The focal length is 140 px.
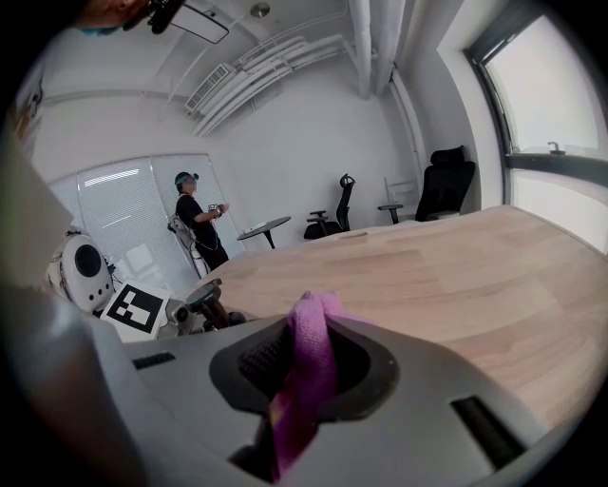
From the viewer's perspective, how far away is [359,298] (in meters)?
0.226

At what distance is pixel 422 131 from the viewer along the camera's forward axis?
101.7 centimetres

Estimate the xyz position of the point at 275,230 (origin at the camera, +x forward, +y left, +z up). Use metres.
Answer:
(2.468, 0.577, 0.242)

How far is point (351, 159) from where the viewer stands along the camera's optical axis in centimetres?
168.0

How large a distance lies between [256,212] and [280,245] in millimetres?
731

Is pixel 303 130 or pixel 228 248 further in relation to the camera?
pixel 228 248

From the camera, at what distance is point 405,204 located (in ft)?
5.436

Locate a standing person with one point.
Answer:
[198, 225]

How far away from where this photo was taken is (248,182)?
225.8 cm

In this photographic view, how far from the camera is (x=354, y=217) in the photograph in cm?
197.3

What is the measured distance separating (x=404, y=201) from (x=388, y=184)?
312mm

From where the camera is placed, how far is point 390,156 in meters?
1.496

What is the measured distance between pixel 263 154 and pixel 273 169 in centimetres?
30.7

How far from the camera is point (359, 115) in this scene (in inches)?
55.40

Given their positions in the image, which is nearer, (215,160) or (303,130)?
(303,130)

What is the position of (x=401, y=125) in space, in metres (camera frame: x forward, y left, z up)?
(1.278, -1.145, 1.468)

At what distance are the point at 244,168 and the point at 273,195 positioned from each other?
2.379 feet

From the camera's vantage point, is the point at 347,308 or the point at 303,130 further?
the point at 303,130
